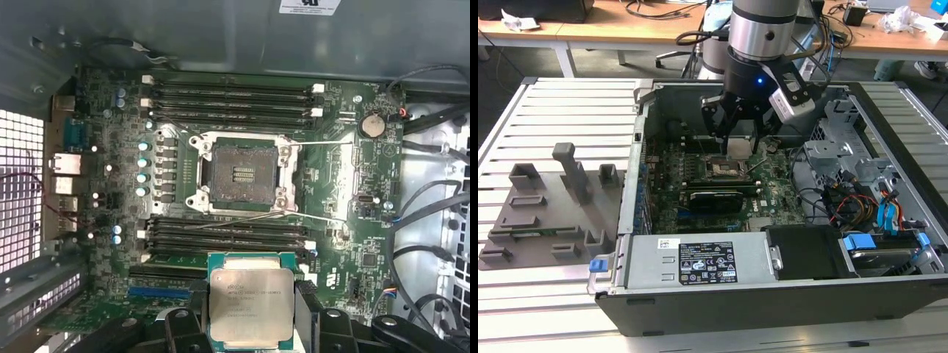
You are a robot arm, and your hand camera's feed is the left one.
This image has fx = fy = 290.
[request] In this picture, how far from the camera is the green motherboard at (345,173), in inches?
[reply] 10.5 in
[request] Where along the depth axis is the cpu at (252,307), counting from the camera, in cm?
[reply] 14.4 cm
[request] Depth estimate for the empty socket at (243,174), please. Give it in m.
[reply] 0.267 m
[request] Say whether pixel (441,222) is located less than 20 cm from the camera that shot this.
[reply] no
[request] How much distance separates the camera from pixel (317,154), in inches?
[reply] 10.5 in
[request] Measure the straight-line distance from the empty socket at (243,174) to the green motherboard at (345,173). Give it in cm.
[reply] 9.5 cm
